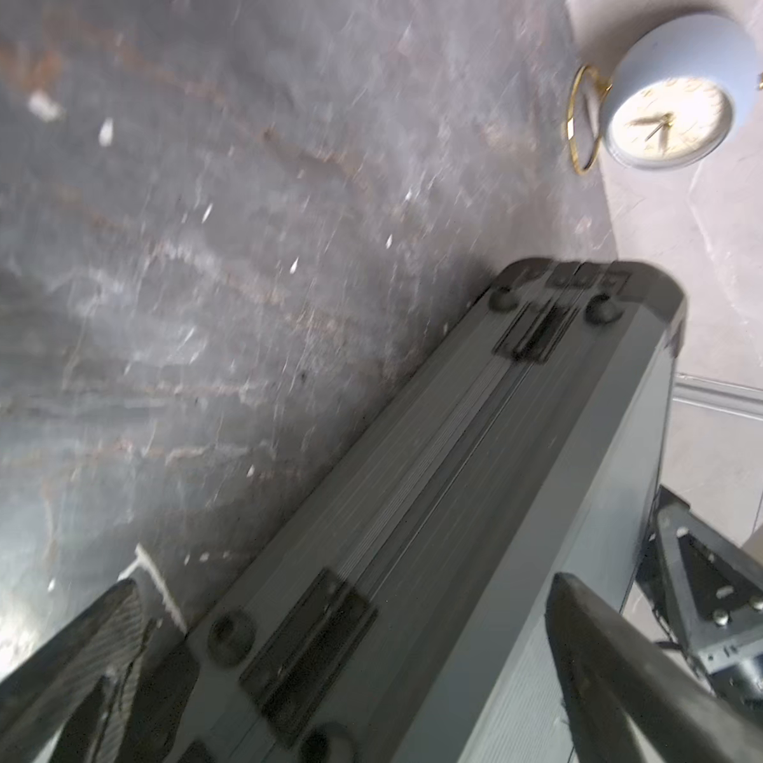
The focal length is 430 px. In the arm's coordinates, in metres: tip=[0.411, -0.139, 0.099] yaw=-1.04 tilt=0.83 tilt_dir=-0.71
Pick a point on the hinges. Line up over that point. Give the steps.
Hinges: at (308, 638)
Going straight down, the gripper lands at: (175, 482)
Offset right in the image ≈ 0.022 m
Offset up in the image ≈ -0.048 m
Image right, in the arm's axes = (cos(yaw), sin(yaw)) = (cos(-1.04), sin(-1.04)) = (0.506, -0.862)
Image up, in the arm's axes = (-sin(yaw), cos(yaw)) = (0.862, 0.506)
Move = offset right × image right + offset up × image up = 0.022 × (0.506, -0.862) + (-0.048) × (0.862, 0.506) = (-0.030, -0.043) m
Target = tip + move = (0.411, -0.139) + (-0.030, -0.043) = (0.381, -0.182) m
Length of the move = √((-0.030)² + (-0.043)²) = 0.052 m
Already lined up (within 0.02 m)? 0.052 ≥ 0.02, so no
